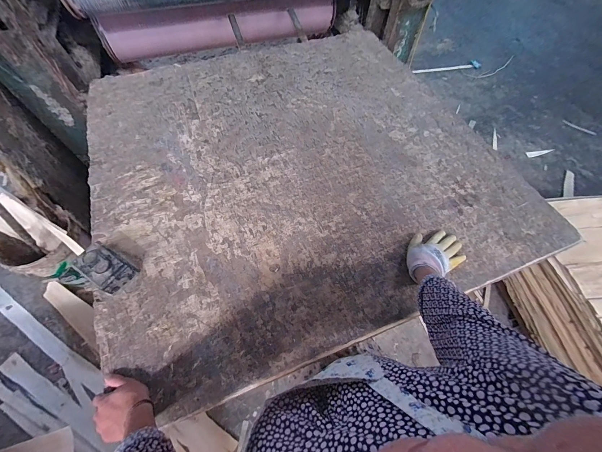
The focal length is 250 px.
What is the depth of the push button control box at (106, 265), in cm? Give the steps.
Opposite edges: (85, 250), (125, 284)
Real size ≈ 12.3 cm
Size in the image = √((125 - 85)² + (284 - 250)²) = 52 px
Depth = focal length · real size / size in the image = 250 · 12.3 / 52 = 59.1 cm
